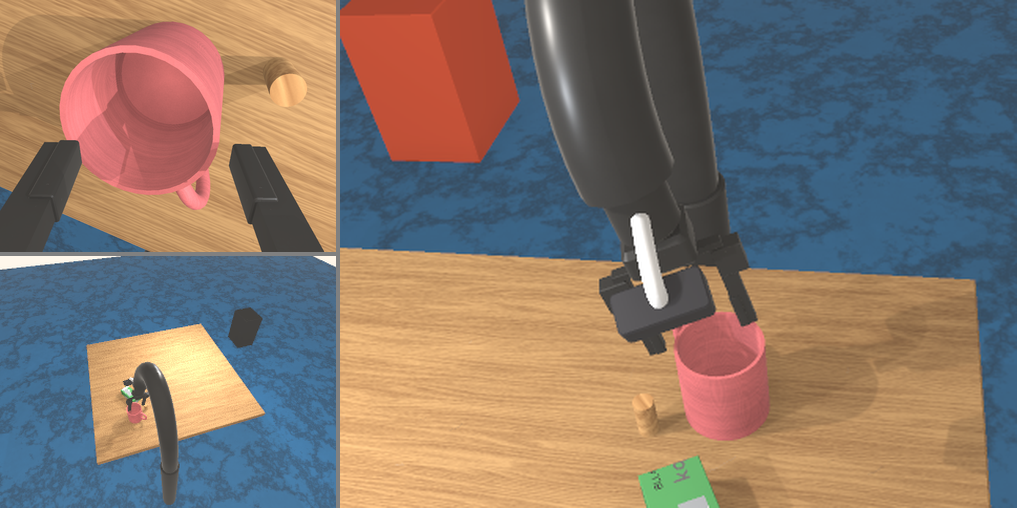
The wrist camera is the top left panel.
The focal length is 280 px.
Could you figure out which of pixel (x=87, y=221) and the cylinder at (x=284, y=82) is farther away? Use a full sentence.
Between the cylinder at (x=284, y=82) and pixel (x=87, y=221), the one that lies farther from the camera is pixel (x=87, y=221).
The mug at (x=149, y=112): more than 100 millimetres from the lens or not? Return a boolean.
True
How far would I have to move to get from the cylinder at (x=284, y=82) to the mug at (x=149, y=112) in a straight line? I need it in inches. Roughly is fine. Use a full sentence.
Measured point to point, the cylinder at (x=284, y=82) and the mug at (x=149, y=112) are 4 inches apart.
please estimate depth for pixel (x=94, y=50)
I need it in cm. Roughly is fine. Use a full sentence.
The camera sees pixel (x=94, y=50) at a depth of 21 centimetres.
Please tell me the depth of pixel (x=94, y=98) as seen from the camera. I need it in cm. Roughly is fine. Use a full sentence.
Pixel (x=94, y=98) lies at roughly 17 centimetres from the camera.
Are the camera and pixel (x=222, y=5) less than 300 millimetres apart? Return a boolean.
True
